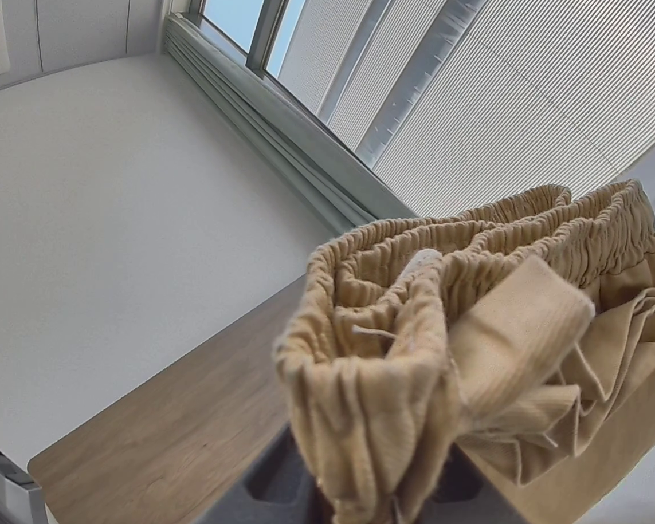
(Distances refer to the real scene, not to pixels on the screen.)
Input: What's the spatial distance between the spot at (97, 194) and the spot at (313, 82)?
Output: Just about 109.6 centimetres.
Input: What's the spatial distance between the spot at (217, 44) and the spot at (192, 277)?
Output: Just about 143.3 centimetres.
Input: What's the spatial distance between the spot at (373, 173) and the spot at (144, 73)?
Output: Just about 175.5 centimetres.
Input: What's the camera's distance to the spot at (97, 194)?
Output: 109.7 centimetres, roughly.
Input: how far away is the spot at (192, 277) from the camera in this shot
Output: Maybe 107.3 centimetres.
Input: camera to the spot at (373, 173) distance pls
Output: 118.3 centimetres or so.
